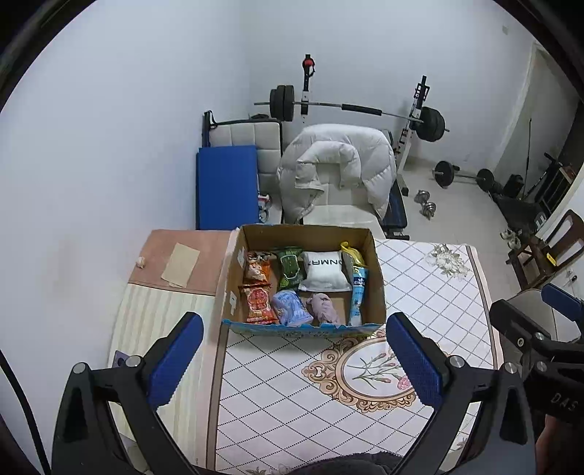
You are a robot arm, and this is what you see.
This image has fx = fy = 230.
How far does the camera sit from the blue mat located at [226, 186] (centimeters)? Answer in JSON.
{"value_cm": 101.0}
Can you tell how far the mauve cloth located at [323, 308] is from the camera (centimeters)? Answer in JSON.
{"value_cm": 49.6}
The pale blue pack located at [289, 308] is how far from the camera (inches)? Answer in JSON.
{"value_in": 19.9}
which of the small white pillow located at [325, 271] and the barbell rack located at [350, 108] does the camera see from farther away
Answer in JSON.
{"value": "barbell rack"}
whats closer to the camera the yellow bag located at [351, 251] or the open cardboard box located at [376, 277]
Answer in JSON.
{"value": "open cardboard box"}
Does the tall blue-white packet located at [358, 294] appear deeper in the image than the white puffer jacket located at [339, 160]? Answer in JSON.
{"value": false}
